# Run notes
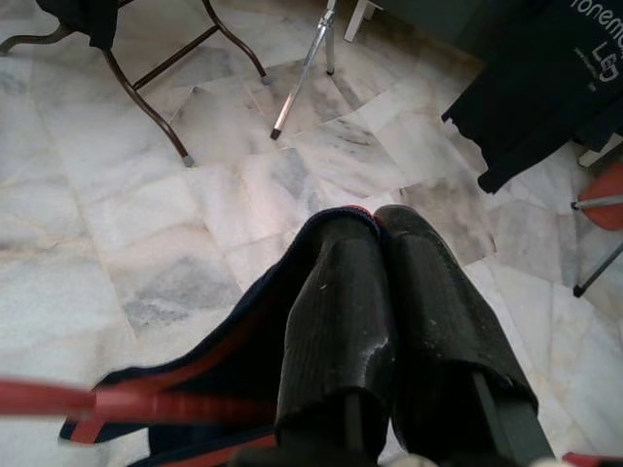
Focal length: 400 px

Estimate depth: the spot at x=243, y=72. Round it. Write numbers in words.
One hundred twenty-six centimetres
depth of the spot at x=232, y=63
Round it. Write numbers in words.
One hundred twenty-seven centimetres
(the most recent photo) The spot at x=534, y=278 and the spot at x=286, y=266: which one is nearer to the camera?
The spot at x=286, y=266
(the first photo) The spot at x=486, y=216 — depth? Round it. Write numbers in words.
One hundred twenty-three centimetres
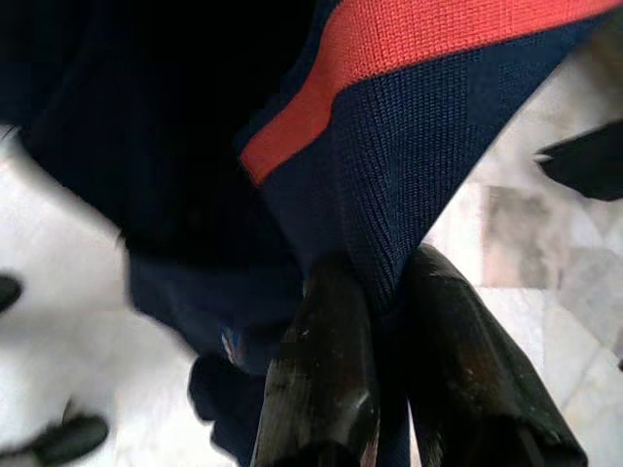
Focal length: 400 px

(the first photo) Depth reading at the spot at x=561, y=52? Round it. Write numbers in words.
Eighty-nine centimetres
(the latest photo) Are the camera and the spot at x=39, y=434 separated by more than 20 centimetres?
Yes
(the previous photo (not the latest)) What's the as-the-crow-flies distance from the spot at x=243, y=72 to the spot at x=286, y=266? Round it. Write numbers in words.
One hundred thirty centimetres
